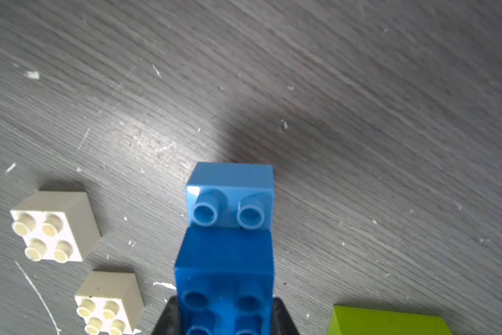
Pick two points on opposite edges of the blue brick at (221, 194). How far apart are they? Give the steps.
Real size ≈ 3.0 cm
Opposite edges: (186, 193), (273, 197)
Apparent size = √((273 − 186)² + (197 − 193)²) = 87 px
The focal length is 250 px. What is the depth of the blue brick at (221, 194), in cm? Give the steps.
Depth = focal length × real size / apparent size = 250 × 3.0 / 87 = 8.6 cm
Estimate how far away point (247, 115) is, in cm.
11.1
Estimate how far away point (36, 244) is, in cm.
13.3
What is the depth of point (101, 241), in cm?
15.4
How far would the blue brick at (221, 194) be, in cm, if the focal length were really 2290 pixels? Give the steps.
Depth = focal length × real size / apparent size = 2290 × 3.0 / 87 = 79.0 cm
